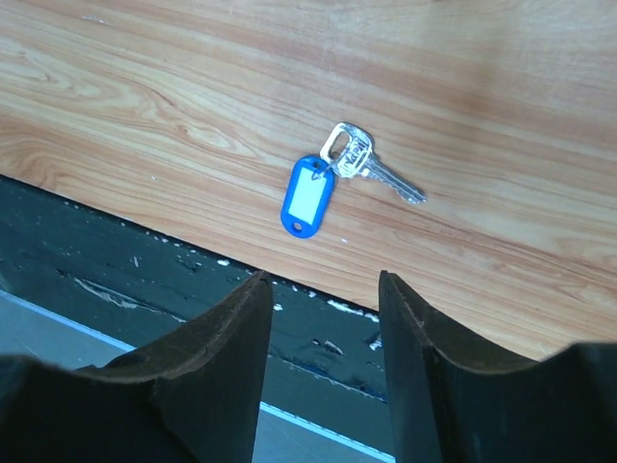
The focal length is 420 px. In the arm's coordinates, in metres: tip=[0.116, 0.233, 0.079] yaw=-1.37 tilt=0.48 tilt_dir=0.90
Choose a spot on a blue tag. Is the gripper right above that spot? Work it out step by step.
Blue tag: at (308, 198)
Where the gripper would land: (359, 200)
Gap right in the image: about -0.026 m
Gap up in the image: about -0.001 m
Image right, in the arm's axes = (cos(yaw), sin(yaw)) = (cos(-1.37), sin(-1.37)) = (0.199, -0.980)
Image up, in the arm's axes = (-sin(yaw), cos(yaw)) = (0.980, 0.199)
Move = gap right * image right + gap up * image up = -0.026 * (0.199, -0.980) + (-0.001) * (0.980, 0.199) = (-0.006, 0.025) m
New position = tip + move = (0.116, 0.233) + (-0.006, 0.025) = (0.110, 0.258) m
Length of the move = sqrt((-0.006)^2 + 0.025^2) = 0.026 m
Lined up (within 0.02 m)? 0.026 >= 0.02, so no
